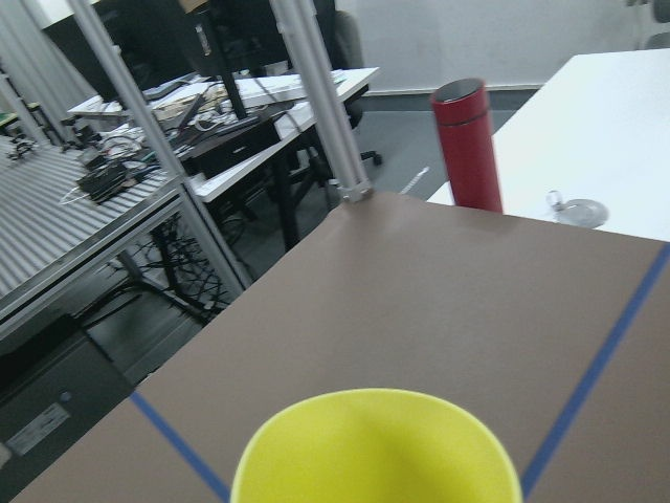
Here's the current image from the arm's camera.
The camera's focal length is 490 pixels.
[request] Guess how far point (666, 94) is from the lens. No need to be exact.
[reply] 0.82 metres
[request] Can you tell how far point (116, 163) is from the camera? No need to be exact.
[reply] 1.23 metres
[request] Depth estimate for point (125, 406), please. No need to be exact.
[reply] 0.54 metres
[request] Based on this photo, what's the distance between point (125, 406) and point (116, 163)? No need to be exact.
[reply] 0.86 metres
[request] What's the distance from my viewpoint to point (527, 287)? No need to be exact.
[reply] 0.46 metres
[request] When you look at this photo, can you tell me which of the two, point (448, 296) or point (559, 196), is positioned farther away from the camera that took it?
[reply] point (559, 196)
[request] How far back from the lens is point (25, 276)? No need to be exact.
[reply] 1.01 metres
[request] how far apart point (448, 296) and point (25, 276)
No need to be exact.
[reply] 0.92 metres
